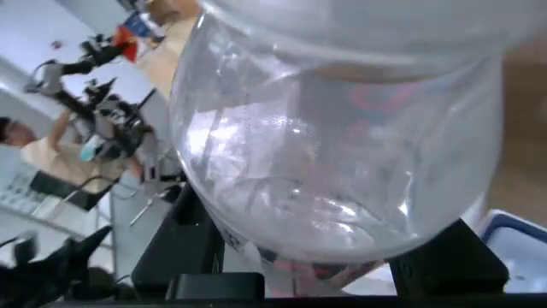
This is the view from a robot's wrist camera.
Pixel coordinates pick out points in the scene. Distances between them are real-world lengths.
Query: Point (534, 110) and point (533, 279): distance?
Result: About 11.4 inches, straight-line.
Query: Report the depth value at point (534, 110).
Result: Close to 17.2 inches.
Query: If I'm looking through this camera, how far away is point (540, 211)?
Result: Its depth is about 14.2 inches.
